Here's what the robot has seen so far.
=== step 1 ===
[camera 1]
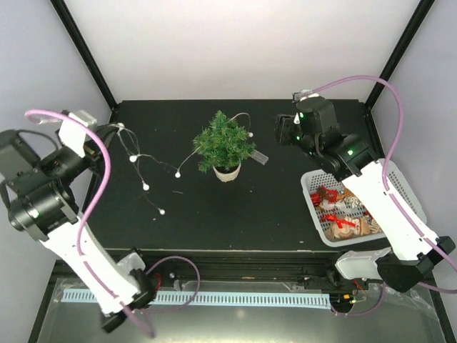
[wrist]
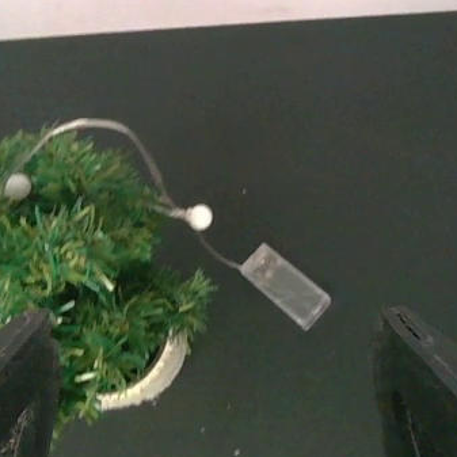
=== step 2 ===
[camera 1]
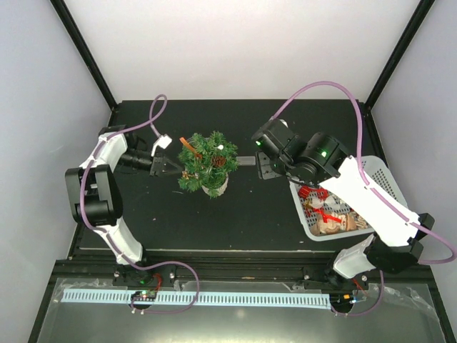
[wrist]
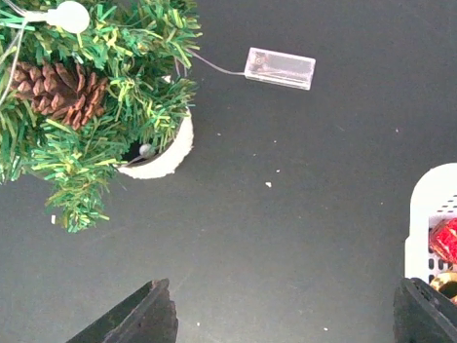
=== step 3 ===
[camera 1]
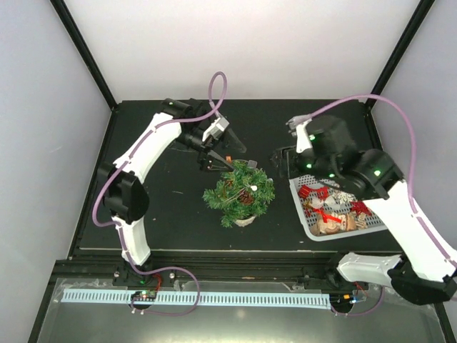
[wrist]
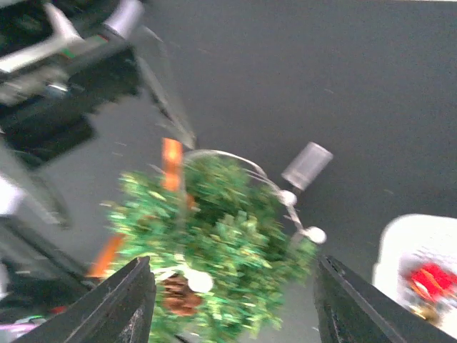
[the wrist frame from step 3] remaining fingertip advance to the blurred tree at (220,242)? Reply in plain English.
About 9.7 centimetres, forward only.

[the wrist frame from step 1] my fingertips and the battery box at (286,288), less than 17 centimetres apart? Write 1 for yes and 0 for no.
0

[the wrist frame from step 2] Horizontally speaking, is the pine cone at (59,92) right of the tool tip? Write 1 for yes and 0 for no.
0

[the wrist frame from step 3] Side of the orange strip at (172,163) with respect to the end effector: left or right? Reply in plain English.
The orange strip at (172,163)? left.

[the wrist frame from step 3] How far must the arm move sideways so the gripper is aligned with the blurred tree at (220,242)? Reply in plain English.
Just about 0.8 centimetres to the left.

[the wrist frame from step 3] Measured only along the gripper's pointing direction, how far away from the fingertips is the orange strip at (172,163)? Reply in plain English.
Roughly 14.8 centimetres.

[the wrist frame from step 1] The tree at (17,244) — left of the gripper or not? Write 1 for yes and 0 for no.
1

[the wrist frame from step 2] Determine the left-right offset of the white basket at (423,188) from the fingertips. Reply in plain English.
Probably 11.4 centimetres to the right.

